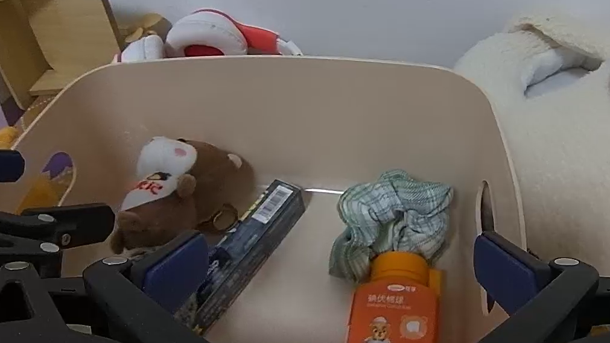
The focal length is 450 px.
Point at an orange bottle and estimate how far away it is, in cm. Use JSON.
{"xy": [397, 319], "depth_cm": 23.2}
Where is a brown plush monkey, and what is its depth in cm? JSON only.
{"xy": [180, 187], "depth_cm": 27.3}
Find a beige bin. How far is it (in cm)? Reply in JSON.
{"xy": [289, 84], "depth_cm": 29.4}
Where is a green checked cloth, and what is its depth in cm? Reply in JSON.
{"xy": [391, 217], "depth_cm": 27.6}
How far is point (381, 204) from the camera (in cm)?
27.6
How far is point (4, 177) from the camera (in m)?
0.202
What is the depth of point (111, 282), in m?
0.079
